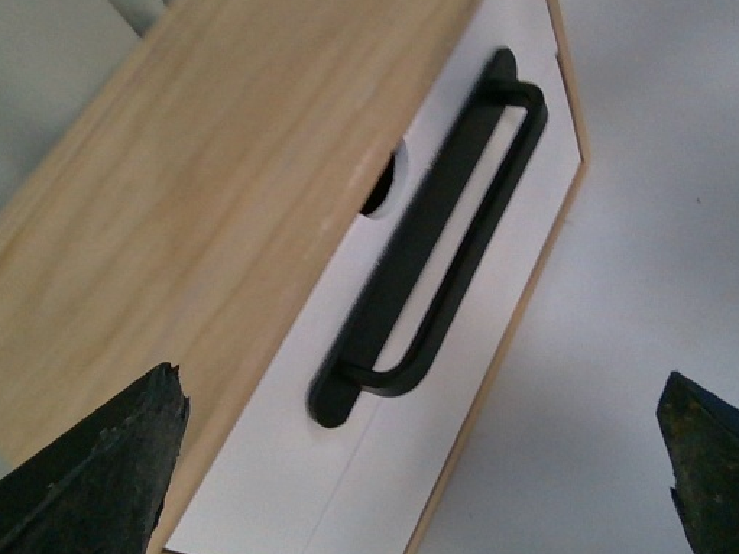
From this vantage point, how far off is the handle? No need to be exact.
23 cm

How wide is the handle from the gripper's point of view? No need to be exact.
4 cm

